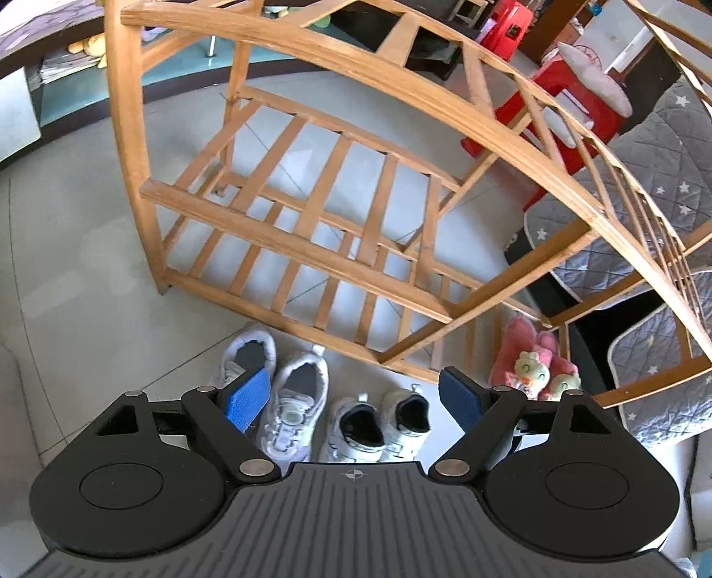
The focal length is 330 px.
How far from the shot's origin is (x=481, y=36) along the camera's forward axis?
4.305 feet

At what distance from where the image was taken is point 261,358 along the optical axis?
1.311ft

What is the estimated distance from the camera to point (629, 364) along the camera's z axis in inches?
21.13

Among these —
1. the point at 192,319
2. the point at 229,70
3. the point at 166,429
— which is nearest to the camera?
the point at 166,429

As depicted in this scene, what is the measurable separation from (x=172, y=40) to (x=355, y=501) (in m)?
0.305

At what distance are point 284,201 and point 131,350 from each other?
34.1cm

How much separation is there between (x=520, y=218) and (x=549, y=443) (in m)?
0.939

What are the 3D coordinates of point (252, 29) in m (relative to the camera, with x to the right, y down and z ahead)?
(-0.053, -0.138, 0.128)

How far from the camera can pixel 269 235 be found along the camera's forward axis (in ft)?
0.934

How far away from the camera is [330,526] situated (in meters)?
0.044

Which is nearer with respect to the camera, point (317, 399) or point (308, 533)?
point (308, 533)

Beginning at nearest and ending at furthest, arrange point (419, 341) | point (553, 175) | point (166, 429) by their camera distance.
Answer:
point (166, 429) < point (553, 175) < point (419, 341)

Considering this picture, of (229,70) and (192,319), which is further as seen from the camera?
(229,70)

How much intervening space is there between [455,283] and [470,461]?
0.595 m

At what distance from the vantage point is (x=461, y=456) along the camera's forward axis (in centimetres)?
6.3

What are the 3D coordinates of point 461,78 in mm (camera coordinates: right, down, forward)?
(484, -968, 1220)

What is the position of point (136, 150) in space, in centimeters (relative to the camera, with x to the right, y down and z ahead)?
(-18.8, -12.3, 22.2)

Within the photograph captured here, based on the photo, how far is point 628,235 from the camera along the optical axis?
7.08 inches

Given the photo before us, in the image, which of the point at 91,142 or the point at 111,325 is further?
the point at 91,142

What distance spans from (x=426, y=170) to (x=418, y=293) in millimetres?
194

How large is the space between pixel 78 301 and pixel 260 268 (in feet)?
1.022

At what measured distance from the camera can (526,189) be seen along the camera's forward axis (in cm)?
94.8

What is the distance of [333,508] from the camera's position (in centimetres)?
4.8
